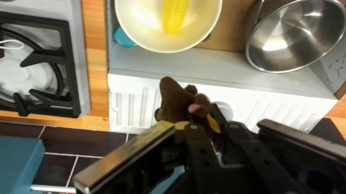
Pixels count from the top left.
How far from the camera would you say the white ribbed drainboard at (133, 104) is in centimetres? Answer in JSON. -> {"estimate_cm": 30.9}
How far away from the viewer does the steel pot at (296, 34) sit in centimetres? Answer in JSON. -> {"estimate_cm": 31.9}
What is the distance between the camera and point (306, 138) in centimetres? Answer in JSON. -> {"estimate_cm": 11.2}
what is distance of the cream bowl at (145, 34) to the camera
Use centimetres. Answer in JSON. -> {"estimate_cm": 27.8}
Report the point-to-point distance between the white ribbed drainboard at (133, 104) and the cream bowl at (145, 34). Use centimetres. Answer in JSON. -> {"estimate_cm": 9.9}
